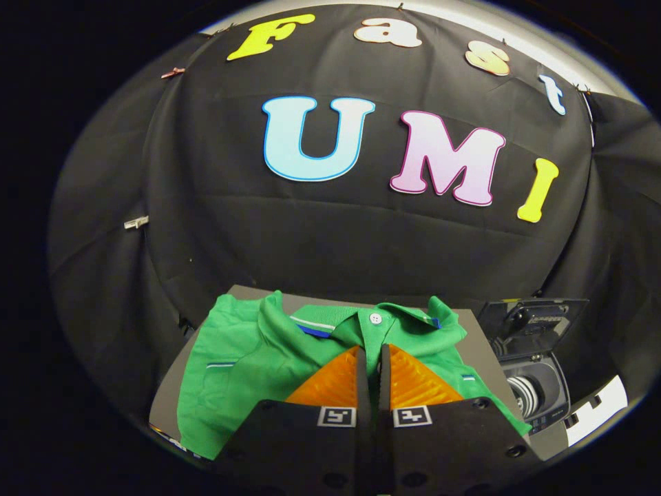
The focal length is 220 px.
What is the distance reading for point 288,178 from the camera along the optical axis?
0.623 m

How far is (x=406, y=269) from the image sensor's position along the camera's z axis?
0.748 meters

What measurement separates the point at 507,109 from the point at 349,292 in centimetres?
98.9

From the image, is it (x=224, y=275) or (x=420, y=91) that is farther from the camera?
(x=224, y=275)

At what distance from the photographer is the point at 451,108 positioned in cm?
46.9

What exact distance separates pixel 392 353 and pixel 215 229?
2.516 feet

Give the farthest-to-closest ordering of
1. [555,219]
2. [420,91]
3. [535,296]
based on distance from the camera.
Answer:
[535,296] → [555,219] → [420,91]

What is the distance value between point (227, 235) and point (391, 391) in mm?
773

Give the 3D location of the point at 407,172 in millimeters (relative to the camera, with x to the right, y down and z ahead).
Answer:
(218, -260, 595)

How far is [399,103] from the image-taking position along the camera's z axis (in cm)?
49.0

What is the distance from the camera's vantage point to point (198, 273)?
2.630 ft

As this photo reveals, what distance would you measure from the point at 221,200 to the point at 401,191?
585mm

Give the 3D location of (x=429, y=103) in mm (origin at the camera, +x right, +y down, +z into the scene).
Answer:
(263, -505, 475)

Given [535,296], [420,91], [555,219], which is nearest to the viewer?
[420,91]

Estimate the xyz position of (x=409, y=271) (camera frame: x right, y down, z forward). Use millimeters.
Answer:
(278, 95, 750)

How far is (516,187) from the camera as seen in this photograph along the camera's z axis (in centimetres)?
55.1

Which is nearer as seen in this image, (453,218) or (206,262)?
(453,218)

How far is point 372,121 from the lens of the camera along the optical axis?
529 mm

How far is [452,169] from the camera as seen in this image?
1.869 ft

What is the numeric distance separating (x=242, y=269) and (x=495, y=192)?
0.967 metres

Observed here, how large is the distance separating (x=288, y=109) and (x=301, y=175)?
243 millimetres

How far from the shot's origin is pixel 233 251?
0.759m

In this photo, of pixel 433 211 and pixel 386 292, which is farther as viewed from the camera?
pixel 386 292
